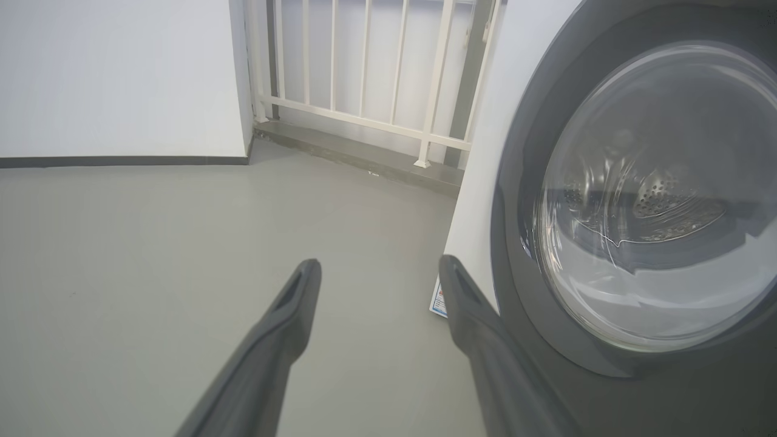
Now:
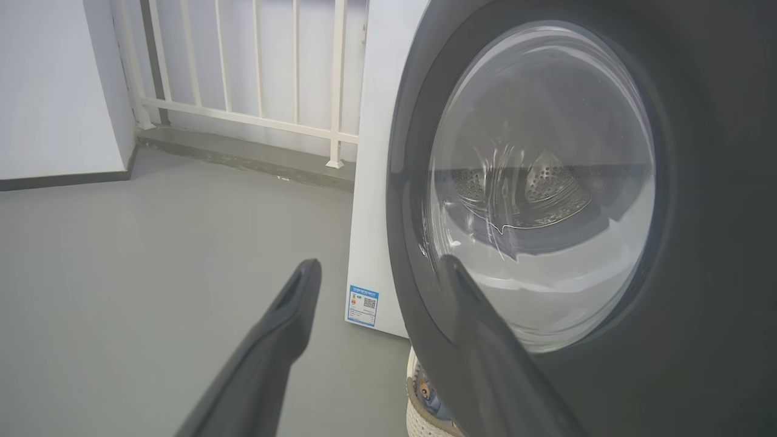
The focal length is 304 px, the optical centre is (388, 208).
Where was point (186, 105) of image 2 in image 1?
[296, 102]
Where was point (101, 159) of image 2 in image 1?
[228, 145]
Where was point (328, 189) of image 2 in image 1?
[414, 187]
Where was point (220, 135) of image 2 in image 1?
[321, 130]
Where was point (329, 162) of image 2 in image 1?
[417, 162]
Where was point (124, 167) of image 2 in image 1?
[245, 154]
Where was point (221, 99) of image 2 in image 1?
[327, 99]
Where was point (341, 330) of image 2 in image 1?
[425, 320]
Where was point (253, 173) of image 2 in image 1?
[347, 167]
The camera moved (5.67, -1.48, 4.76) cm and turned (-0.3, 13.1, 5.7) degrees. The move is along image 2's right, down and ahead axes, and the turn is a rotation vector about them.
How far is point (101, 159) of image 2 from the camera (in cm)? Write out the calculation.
In image 1: (228, 145)
Lens distortion: too large to triangulate
Estimated depth ≈ 115.4 cm
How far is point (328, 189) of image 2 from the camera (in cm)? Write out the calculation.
In image 1: (414, 187)
Lens distortion: small
Without the rotation = (414, 187) rotated by (0.3, -13.1, -5.7) degrees = (342, 186)
Disparity in x = 342 - 328 = 14 px
Pixels from centre = 342 - 388 = -46 px
Depth = (focal length · move right - pixels from centre · move ahead) / disparity = (304 · 5.67 - (-46) · 4.76) / 14 = (1723.68 - (-218.96)) / 14 = 1942.64 / 14 = 138.8 cm
